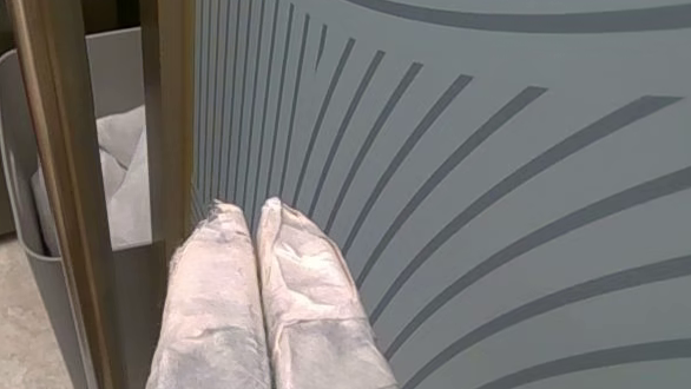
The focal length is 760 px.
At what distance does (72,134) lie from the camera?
28.0cm

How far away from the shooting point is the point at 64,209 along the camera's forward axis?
0.312m

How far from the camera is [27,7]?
238mm

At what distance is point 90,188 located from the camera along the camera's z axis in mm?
304

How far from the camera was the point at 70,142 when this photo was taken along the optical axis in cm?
28.2

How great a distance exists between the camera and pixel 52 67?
0.839ft

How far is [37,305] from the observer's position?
83.1 cm
